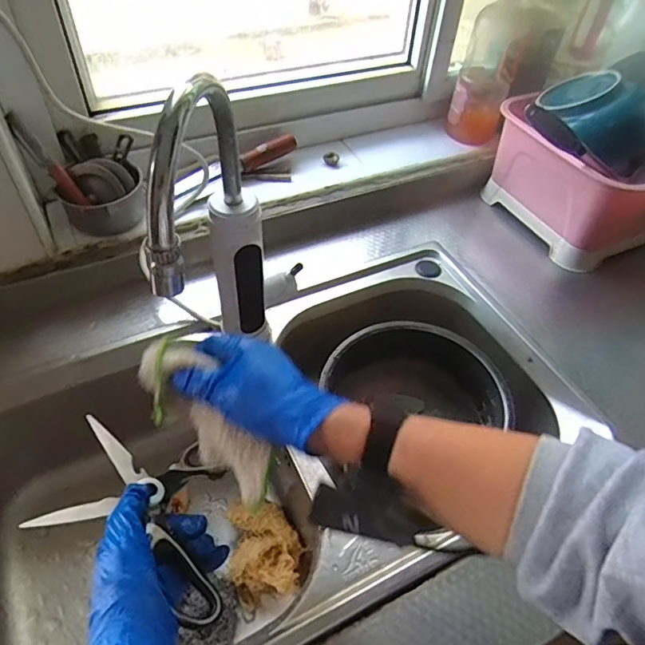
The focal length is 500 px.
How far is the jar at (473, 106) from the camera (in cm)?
87.6
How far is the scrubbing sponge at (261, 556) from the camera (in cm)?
63.6
